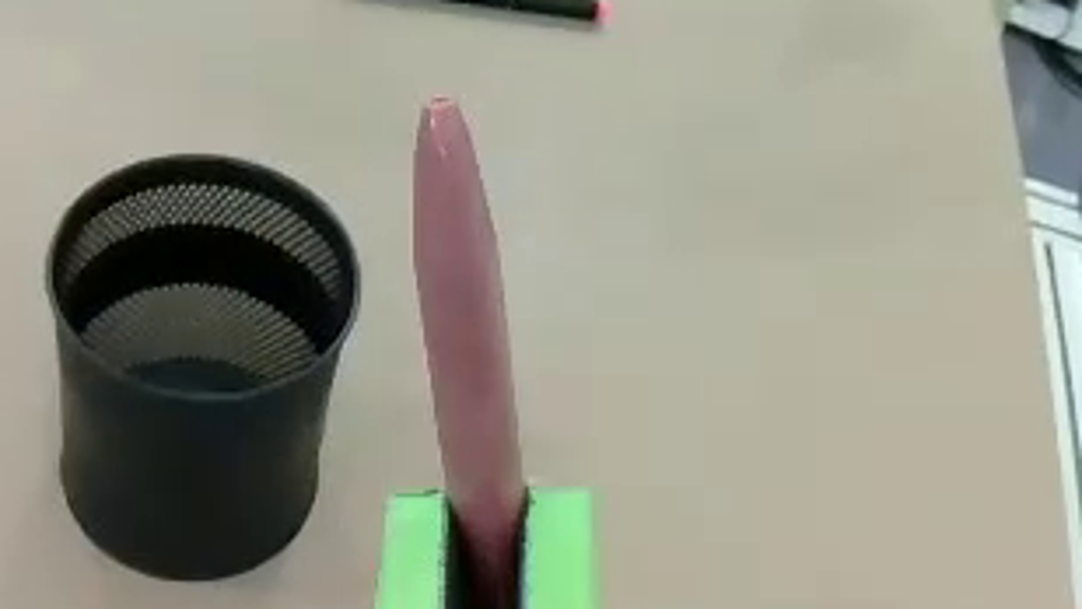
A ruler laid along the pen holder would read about 123mm.
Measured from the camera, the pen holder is 372mm away.
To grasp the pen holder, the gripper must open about 70mm.
